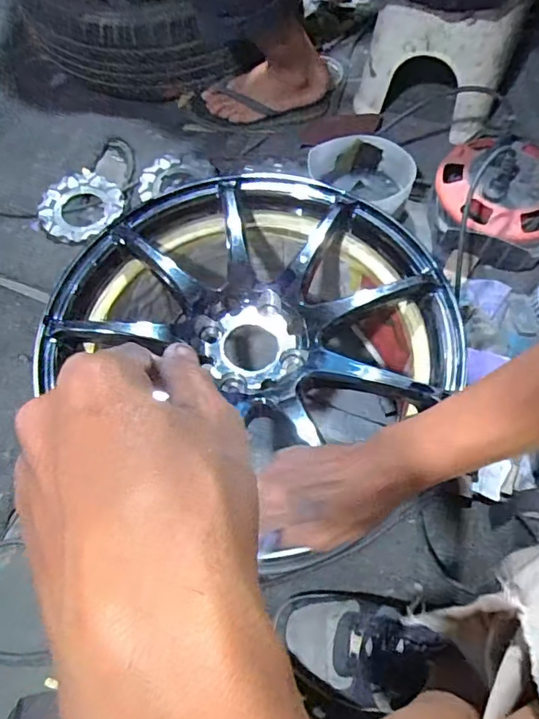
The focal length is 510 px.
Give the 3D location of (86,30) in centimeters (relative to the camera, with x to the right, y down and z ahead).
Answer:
(-29.7, -53.3, 83.1)

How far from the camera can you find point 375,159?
858 millimetres

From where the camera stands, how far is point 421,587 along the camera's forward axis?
60.2 cm

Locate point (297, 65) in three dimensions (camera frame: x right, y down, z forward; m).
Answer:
(0.047, -0.495, 0.864)

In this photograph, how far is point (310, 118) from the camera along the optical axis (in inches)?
36.48

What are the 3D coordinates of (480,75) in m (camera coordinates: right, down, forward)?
(0.332, -0.448, 0.810)

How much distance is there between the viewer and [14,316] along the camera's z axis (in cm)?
76.9

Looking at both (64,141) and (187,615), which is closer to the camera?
(187,615)

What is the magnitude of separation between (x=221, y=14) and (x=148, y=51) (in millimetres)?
165

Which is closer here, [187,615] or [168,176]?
[187,615]

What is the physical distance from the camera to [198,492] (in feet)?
0.45

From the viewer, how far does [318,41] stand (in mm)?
1003

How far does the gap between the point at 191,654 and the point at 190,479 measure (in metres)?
0.04

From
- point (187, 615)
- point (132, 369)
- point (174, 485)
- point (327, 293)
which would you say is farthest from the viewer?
point (327, 293)

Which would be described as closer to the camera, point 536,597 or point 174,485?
point 174,485

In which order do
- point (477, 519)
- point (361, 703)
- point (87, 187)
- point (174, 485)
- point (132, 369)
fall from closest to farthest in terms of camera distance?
1. point (174, 485)
2. point (132, 369)
3. point (361, 703)
4. point (477, 519)
5. point (87, 187)

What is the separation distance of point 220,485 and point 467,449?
24.2 centimetres

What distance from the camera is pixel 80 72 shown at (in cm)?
91.5

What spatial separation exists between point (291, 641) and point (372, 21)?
107.5 centimetres

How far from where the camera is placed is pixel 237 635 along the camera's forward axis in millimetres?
113

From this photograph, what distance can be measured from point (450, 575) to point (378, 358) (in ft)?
0.94

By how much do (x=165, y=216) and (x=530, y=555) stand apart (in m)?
0.51

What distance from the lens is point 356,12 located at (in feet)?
3.33
